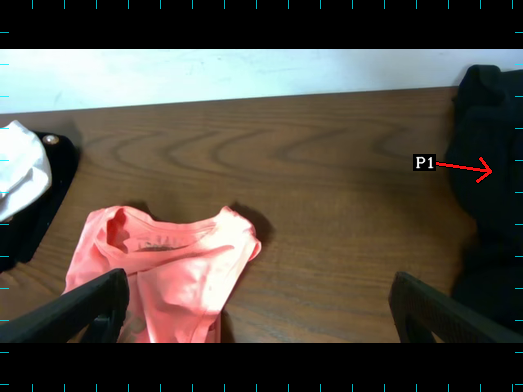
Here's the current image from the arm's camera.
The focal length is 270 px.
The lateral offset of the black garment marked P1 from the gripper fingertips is 24.0 centimeters to the right.
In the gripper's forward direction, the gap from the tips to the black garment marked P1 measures 18.8 centimeters.
